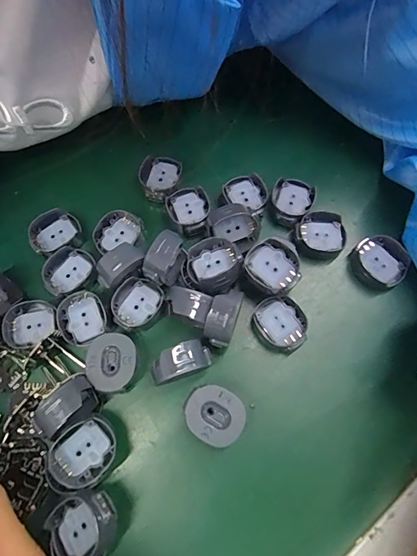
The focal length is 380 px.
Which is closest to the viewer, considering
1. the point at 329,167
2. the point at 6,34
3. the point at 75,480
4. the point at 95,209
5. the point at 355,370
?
the point at 6,34

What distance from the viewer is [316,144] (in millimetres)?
238

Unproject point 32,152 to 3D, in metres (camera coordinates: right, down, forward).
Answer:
(-0.119, -0.085, 0.251)

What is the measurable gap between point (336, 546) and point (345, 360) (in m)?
0.08

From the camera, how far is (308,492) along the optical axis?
0.18 metres

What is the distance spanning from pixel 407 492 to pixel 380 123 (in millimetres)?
189

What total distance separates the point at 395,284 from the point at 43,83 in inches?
8.21

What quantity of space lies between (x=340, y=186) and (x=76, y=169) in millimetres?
178

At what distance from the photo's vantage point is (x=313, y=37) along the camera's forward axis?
0.641 ft

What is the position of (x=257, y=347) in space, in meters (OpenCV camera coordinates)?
(0.026, 0.037, 0.202)

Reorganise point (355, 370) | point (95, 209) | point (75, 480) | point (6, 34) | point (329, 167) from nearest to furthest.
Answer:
point (6, 34) → point (75, 480) → point (355, 370) → point (329, 167) → point (95, 209)

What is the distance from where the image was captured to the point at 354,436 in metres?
0.19

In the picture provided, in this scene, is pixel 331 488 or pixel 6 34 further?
pixel 331 488

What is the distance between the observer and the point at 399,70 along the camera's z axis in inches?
6.80

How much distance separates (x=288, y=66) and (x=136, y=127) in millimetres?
109

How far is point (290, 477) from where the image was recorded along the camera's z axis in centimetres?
18.6

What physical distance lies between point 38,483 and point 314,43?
0.863 feet

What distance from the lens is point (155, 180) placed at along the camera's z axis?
0.23 m

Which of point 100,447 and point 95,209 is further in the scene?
point 95,209

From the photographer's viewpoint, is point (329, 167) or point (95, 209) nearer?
point (329, 167)

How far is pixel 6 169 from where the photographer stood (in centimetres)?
24.5

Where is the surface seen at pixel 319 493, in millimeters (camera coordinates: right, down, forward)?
(52, 100, 181)

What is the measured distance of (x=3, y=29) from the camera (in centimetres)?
15.1
